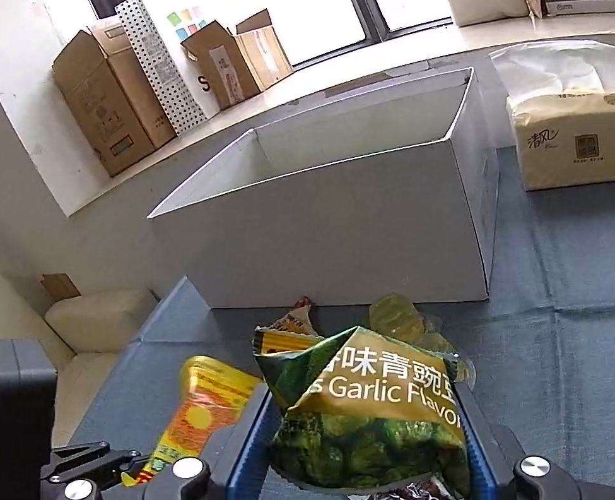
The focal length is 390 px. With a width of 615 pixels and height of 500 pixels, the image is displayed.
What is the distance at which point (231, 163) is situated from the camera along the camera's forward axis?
0.460 metres

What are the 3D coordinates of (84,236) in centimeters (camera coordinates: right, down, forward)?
(-58.5, -5.0, 89.8)

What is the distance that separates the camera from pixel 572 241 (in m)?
0.251

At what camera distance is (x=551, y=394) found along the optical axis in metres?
0.169

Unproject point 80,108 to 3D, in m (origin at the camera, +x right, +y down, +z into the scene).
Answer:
(-0.626, -0.395, 0.879)

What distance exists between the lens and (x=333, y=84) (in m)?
0.488

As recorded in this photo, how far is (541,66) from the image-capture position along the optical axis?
0.291m

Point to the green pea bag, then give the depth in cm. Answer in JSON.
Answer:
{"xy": [372, 412], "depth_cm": 8.1}

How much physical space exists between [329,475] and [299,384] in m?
0.027

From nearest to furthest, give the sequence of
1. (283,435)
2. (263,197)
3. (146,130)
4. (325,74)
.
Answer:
1. (283,435)
2. (263,197)
3. (325,74)
4. (146,130)

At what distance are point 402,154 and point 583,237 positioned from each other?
17.1 cm

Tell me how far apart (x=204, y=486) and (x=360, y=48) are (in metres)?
1.055

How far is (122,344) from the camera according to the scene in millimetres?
972

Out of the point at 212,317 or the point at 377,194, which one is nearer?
the point at 377,194

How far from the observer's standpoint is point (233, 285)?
0.360m

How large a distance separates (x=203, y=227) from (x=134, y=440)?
19.7cm

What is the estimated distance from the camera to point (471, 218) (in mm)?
217

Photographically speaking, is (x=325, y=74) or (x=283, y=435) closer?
(x=283, y=435)
